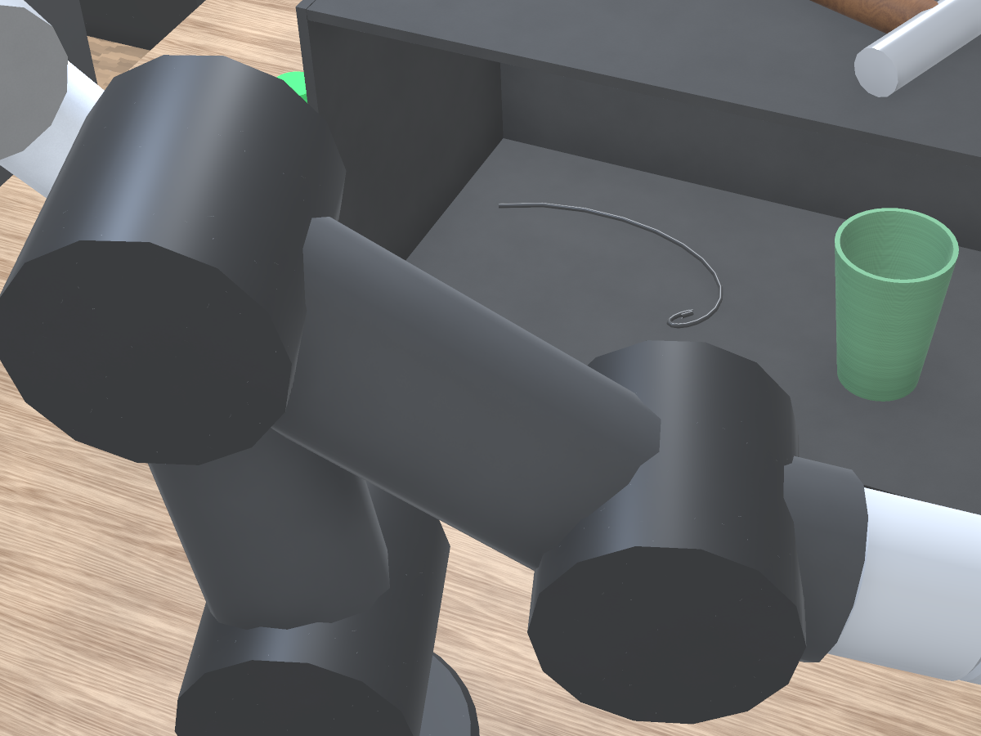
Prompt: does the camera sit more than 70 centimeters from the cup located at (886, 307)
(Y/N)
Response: Y

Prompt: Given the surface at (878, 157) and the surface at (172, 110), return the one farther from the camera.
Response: the surface at (878, 157)

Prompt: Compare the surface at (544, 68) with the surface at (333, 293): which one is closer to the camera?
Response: the surface at (333, 293)

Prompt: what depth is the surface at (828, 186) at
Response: 120.3 centimeters

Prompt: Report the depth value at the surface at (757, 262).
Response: 118.2 centimeters

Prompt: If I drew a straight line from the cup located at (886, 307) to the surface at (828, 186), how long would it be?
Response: 20.4 centimeters

